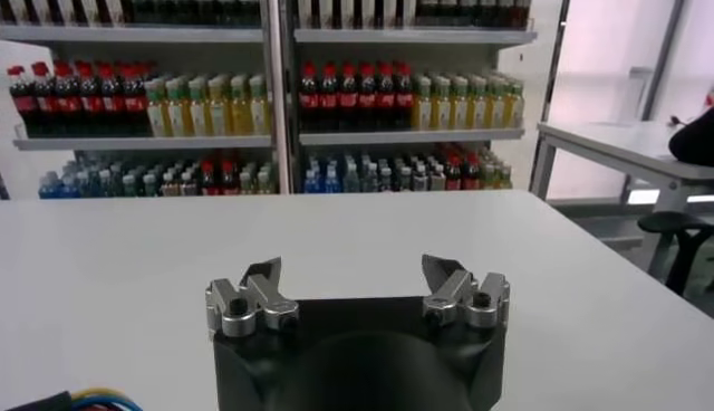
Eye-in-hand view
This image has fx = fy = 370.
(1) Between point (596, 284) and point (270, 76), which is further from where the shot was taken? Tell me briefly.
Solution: Farther: point (270, 76)
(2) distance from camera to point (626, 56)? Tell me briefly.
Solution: Its depth is about 2.01 m.
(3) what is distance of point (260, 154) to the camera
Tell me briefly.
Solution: 1.57 m.
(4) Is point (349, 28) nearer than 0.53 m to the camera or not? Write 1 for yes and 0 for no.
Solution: 0
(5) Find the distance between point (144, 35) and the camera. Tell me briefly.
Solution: Close to 1.20 m.
